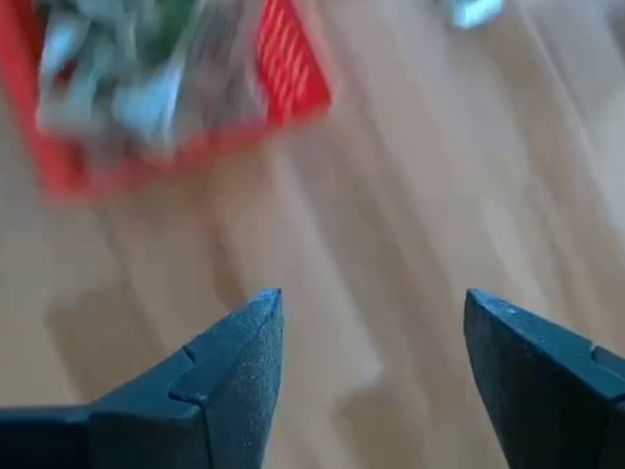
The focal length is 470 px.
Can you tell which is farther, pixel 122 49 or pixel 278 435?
pixel 278 435

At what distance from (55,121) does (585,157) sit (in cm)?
27.8

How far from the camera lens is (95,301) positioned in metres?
0.217

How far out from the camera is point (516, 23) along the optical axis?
0.273m

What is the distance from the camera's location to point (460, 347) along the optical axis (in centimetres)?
24.7

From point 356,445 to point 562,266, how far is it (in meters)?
0.153

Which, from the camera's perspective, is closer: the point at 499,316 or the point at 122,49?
the point at 499,316

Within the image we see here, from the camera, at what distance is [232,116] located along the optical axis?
21.7 centimetres

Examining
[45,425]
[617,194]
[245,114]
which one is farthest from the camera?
[617,194]

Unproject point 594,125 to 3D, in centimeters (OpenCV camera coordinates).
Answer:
(17.2, -6.7, 27.6)

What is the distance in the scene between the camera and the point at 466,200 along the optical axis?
0.256 meters

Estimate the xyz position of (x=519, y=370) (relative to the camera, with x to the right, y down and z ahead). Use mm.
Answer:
(36, 24, 79)

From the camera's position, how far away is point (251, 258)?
0.761 feet

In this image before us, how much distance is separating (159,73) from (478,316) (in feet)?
0.536

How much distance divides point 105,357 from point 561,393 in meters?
0.200

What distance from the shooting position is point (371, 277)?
242mm

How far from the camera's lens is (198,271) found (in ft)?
0.744

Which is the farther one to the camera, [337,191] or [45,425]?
[337,191]

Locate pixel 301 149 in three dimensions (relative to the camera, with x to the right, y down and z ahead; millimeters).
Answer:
(-5, -44, 243)

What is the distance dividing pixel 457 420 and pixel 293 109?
179 mm

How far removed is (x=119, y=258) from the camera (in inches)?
8.70

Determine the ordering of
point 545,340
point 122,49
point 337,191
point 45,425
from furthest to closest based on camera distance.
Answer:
point 337,191 → point 122,49 → point 545,340 → point 45,425

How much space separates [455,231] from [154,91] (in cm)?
16.5
